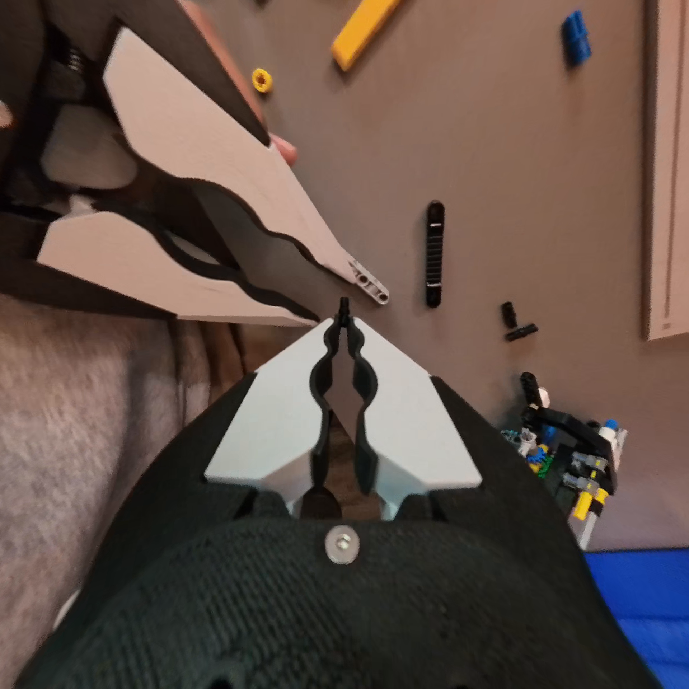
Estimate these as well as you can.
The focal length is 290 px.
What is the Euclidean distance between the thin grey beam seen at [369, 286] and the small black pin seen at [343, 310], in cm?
3.5 cm
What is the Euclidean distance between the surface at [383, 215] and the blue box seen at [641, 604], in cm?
37.8 cm
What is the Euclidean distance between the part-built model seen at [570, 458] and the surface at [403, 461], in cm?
17.9 cm
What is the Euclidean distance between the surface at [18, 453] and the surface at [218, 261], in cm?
13.8 cm
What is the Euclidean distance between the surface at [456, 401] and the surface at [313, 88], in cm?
14.7 cm
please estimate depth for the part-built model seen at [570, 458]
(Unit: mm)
183 mm
